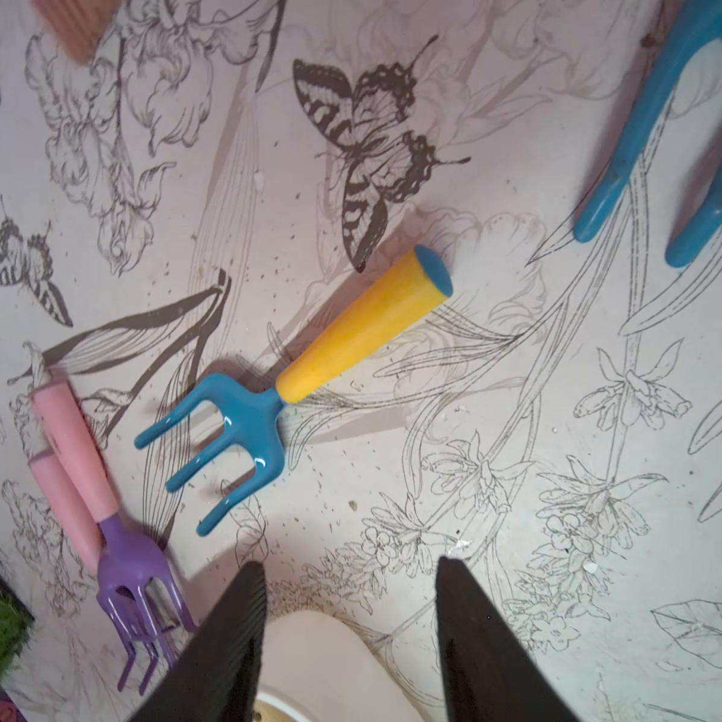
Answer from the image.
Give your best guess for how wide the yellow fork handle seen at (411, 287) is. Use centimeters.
Looks like 2.2 cm.
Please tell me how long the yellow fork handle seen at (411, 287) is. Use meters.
Roughly 0.102 m at its longest.
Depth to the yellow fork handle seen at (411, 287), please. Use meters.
Somewhere near 0.165 m.
